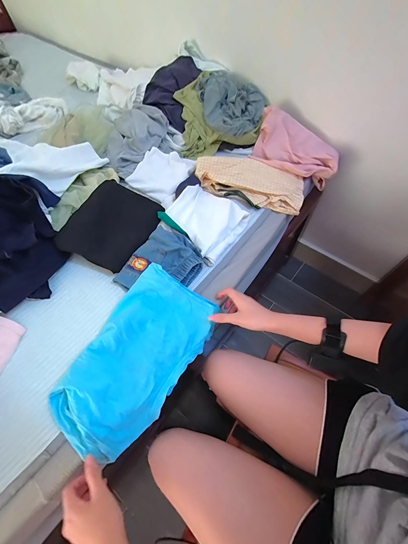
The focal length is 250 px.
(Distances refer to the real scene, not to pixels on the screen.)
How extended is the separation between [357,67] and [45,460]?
90.1cm

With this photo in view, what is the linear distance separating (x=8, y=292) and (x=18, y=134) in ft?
2.322

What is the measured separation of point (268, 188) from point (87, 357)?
60.1cm

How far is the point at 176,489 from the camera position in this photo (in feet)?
1.367

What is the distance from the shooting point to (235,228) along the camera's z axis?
2.115 feet

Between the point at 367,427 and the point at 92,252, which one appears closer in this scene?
the point at 367,427

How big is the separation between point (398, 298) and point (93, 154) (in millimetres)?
1209

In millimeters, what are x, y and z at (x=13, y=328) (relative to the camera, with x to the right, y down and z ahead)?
(-388, 116, 508)

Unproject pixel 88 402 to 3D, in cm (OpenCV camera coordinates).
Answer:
(-19.2, 21.6, 41.4)

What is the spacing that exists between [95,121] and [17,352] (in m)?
0.721

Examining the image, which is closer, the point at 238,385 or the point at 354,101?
the point at 238,385

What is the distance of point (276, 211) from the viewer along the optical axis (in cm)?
68.5

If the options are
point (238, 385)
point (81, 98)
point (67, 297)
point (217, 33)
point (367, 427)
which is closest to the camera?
point (367, 427)

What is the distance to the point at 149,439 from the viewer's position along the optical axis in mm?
876

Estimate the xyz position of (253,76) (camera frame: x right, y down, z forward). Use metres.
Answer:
(0.178, -0.711, 0.910)

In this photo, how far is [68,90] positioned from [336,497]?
1.485m

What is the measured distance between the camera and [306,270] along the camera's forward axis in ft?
4.077

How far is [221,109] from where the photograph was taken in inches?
32.42

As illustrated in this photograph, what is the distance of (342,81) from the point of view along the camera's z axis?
1.850ft

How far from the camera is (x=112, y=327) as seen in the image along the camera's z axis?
1.575ft

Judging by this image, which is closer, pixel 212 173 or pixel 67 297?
pixel 67 297

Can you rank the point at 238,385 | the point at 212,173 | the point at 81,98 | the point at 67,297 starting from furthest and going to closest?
the point at 81,98 → the point at 212,173 → the point at 67,297 → the point at 238,385

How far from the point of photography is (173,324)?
0.512m
